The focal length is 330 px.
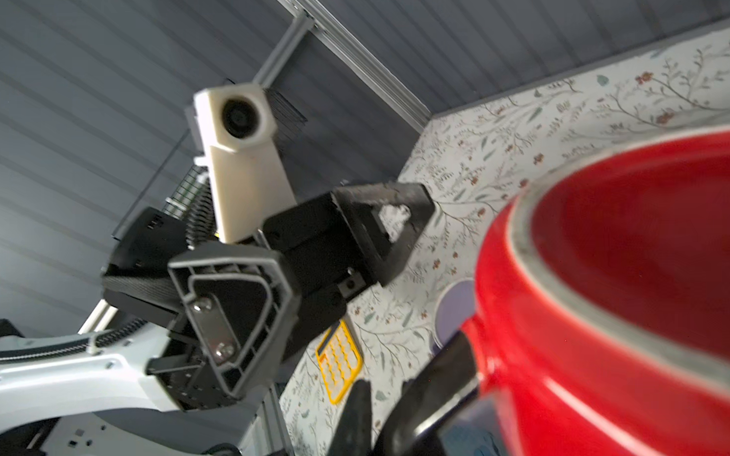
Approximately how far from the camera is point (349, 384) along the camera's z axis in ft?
1.85

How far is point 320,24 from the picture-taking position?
0.76 meters

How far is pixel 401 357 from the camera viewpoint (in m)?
0.50

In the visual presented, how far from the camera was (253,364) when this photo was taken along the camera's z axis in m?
0.14

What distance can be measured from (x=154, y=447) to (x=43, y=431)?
0.11 metres

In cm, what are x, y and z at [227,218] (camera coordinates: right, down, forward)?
(-7.8, -0.6, 19.7)

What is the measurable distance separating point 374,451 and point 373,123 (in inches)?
33.42

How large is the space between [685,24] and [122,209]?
939 mm

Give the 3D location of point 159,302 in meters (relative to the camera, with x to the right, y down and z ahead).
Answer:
(-0.139, 0.047, 0.241)

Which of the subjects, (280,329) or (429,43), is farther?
(429,43)

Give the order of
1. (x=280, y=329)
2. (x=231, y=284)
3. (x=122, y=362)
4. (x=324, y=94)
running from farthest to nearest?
(x=324, y=94)
(x=122, y=362)
(x=231, y=284)
(x=280, y=329)

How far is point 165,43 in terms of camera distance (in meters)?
0.67

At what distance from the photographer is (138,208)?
27.07 inches

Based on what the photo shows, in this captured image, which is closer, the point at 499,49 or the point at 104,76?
the point at 499,49

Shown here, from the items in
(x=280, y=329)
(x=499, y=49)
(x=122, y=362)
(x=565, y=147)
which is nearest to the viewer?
(x=280, y=329)

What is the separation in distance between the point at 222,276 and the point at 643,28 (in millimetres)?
572

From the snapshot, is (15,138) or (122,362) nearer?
(122,362)

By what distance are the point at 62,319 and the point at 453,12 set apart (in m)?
0.88

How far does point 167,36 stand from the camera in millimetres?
672

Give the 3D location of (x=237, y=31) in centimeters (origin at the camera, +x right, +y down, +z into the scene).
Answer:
(-27.1, -39.8, 71.8)

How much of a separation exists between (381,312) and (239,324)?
1.505 feet

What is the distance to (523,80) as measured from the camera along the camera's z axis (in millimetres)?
602

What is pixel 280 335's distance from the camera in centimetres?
13.0
